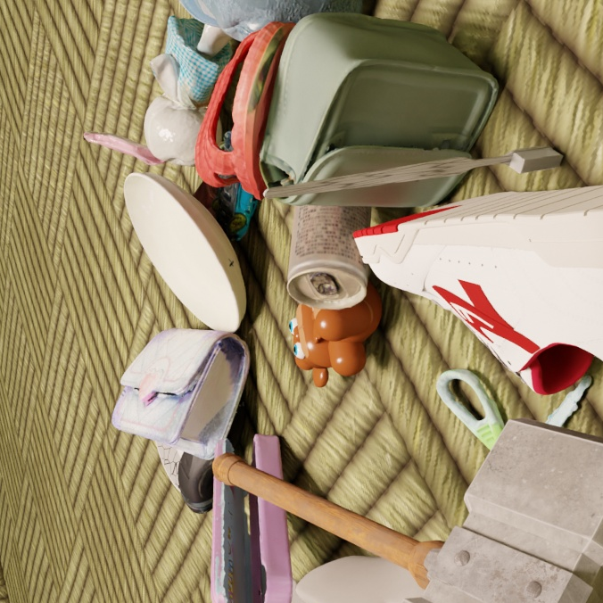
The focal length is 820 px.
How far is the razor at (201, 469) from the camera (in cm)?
86.0
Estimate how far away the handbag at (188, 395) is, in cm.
84.1
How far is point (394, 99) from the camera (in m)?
0.458
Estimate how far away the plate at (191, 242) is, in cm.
80.8
